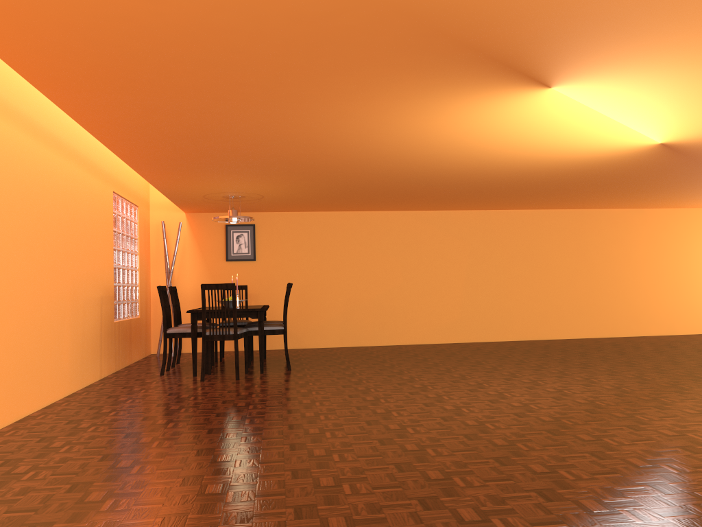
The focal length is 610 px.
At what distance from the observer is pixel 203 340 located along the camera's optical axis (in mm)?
5038

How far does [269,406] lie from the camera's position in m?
3.83

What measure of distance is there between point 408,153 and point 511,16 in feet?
7.36

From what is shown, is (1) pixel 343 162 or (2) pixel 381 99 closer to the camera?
(2) pixel 381 99

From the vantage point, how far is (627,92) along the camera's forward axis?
3169 mm

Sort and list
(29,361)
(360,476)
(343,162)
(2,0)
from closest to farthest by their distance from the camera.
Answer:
(2,0), (360,476), (29,361), (343,162)

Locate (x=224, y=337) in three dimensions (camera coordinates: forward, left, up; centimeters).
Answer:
(504, 105, -61)

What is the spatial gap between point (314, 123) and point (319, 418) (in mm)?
1717

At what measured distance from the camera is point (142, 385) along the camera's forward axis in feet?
16.0

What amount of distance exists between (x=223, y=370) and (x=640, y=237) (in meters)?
5.84

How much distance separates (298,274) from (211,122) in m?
4.20

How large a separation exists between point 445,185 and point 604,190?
1878 millimetres

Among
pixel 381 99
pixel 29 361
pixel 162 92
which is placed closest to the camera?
pixel 162 92

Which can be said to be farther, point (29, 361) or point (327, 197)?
point (327, 197)

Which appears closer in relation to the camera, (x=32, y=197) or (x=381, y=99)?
(x=381, y=99)

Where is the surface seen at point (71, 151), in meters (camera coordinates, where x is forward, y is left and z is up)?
(4.64, 2.13, 0.85)

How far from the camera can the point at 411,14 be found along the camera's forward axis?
2199 mm

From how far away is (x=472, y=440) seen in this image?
2872 mm

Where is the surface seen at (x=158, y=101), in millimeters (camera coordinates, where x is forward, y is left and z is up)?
(3122, 988, 833)

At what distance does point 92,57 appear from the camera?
2.53m

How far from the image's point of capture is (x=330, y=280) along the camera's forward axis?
25.2 feet

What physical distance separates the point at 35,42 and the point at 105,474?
1.73m

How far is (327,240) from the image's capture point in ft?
25.2
